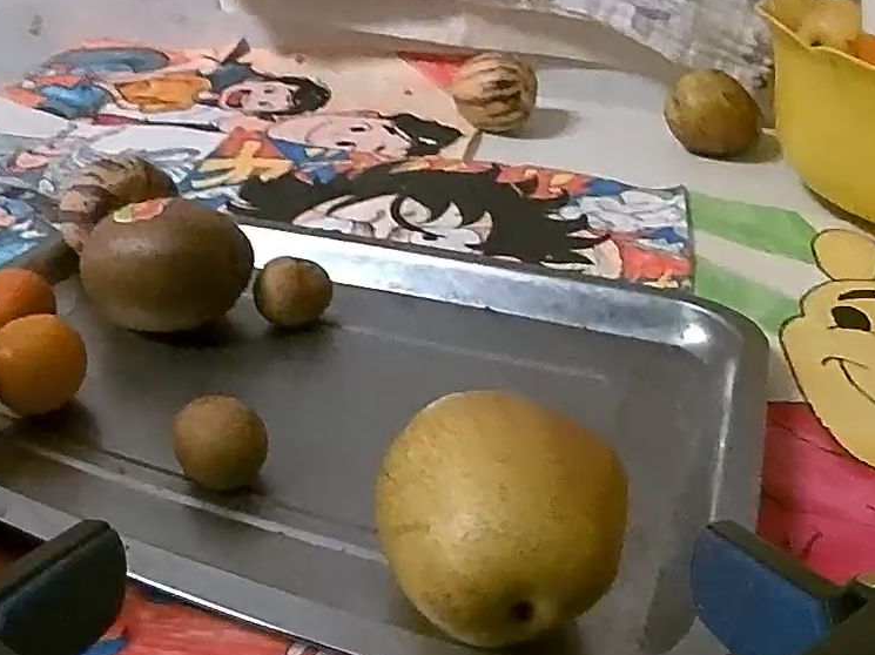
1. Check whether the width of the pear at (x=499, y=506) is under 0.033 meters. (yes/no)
no
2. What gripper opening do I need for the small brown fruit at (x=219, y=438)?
0.027 meters
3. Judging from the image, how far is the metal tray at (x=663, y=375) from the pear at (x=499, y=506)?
0.155 meters
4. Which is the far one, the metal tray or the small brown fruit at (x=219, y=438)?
the metal tray
